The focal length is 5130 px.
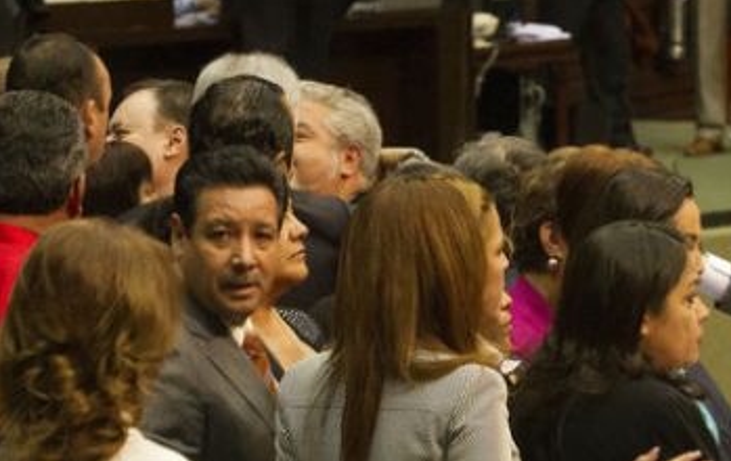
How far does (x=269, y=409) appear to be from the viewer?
683 centimetres

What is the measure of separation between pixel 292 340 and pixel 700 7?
517 inches

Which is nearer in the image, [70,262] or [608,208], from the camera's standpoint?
[70,262]

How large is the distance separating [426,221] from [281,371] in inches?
42.0

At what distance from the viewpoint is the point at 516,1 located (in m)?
19.7

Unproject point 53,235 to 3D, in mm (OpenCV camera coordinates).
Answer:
(-345, 6, 5663)

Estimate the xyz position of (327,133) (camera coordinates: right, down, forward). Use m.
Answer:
(-0.07, -0.18, 9.31)

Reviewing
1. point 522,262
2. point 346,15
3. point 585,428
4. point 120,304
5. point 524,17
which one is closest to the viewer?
point 120,304

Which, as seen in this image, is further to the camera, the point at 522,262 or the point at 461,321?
the point at 522,262

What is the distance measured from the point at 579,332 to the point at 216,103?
157cm

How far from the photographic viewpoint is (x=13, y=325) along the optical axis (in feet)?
18.6

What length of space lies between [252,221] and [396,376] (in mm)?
731

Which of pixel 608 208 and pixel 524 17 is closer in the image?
pixel 608 208

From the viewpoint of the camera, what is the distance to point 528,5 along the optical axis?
22.8m

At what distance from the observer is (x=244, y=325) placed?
7237 mm

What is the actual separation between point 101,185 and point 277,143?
58cm

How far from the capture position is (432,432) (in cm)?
620

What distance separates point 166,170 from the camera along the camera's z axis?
30.7ft

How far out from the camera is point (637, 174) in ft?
26.0

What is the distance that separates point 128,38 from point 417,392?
9.86m

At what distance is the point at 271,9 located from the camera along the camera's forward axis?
16405 mm

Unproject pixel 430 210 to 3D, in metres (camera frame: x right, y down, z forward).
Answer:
(0.08, -0.02, 6.28)

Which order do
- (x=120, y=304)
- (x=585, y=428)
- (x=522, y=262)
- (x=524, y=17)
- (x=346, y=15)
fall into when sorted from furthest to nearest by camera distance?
(x=524, y=17) → (x=346, y=15) → (x=522, y=262) → (x=585, y=428) → (x=120, y=304)
